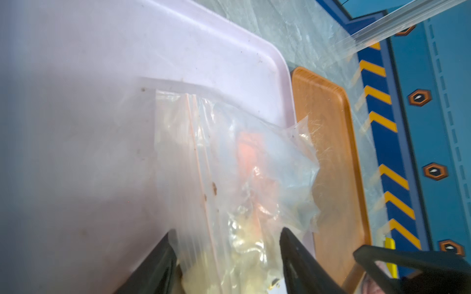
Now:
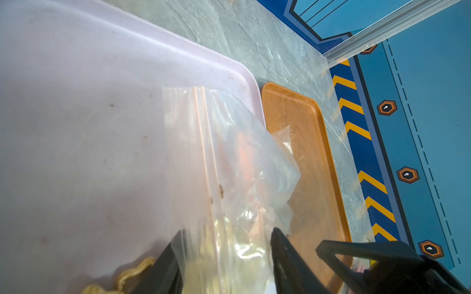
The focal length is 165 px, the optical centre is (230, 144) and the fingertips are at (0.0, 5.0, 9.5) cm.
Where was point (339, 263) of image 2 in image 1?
[378, 269]
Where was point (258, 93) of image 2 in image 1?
[288, 78]
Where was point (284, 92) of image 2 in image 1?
[312, 78]
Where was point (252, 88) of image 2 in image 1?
[281, 73]
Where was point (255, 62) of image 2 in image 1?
[283, 44]
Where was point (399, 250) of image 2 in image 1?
[453, 264]
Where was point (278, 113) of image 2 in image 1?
[305, 101]
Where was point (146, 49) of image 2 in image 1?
[177, 27]
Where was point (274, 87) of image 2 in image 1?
[304, 72]
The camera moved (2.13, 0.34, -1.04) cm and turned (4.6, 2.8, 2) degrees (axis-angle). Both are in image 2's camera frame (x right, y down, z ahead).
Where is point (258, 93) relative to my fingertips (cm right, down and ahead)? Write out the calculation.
Match in image 1: (288, 78)
Lens distortion: small
With the camera's turn undone = (288, 78) rotated by (-4.6, -2.8, -2) degrees = (276, 92)
Parallax in x = 276 − 258 = 18 px
Pixels from centre = 276 − 230 = 46 px
Depth = (focal length × move right − pixels from centre × move ahead) ÷ parallax = (165 × 2.13 − 46 × (-1.04)) ÷ 18 = (351.45 − (-47.84)) ÷ 18 = 399.29 ÷ 18 = 22.2 cm
Right of the camera ≈ 3.8 cm
Down from the camera ≈ -6.4 cm
Offset = (right, down, depth) − fingertips = (3.8, -6.4, 22.2) − (0.0, 5.0, 9.5) = (3.8, -11.4, 12.7) cm
If I closed now, would that point be between the fingertips? no
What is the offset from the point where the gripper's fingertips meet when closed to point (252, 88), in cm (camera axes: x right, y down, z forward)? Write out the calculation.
Match in image 1: (281, 73)
Lens distortion: small
With the camera's turn undone = (281, 73) rotated by (-4.6, -2.8, -2) degrees = (269, 88)
Parallax in x = 269 − 252 = 17 px
Pixels from centre = 269 − 230 = 39 px
Depth = (focal length × move right − pixels from centre × move ahead) ÷ parallax = (165 × 2.13 − 39 × (-1.04)) ÷ 17 = (351.45 − (-40.56)) ÷ 17 = 392.01 ÷ 17 = 23.1 cm
Right of the camera ≈ 3.0 cm
Down from the camera ≈ -7.3 cm
Offset = (right, down, depth) − fingertips = (3.0, -7.3, 23.1) − (0.0, 5.0, 9.5) = (3.0, -12.3, 13.6) cm
If I closed now, would that point be between the fingertips? no
